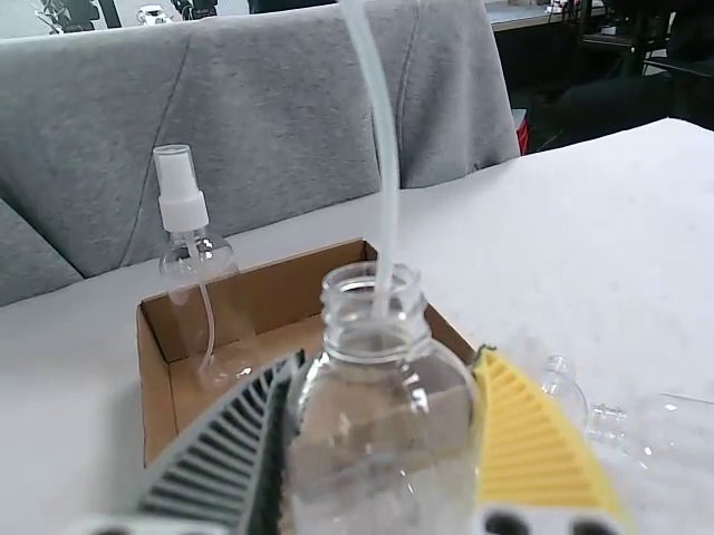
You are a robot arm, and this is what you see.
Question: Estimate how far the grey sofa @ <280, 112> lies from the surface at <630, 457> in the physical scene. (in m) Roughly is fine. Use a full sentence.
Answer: A straight line from the surface at <630, 457> to the grey sofa @ <280, 112> would be 0.37 metres long.

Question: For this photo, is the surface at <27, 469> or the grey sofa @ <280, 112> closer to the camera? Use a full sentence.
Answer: Looking at the surface at <27, 469> and the grey sofa @ <280, 112>, what sits nearer the lens is the surface at <27, 469>.

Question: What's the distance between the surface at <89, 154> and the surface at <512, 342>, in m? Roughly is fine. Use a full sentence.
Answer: A straight line from the surface at <89, 154> to the surface at <512, 342> would be 0.35 metres long.

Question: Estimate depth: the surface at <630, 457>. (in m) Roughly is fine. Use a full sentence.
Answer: From the viewpoint of this photo, the surface at <630, 457> is 0.23 metres away.

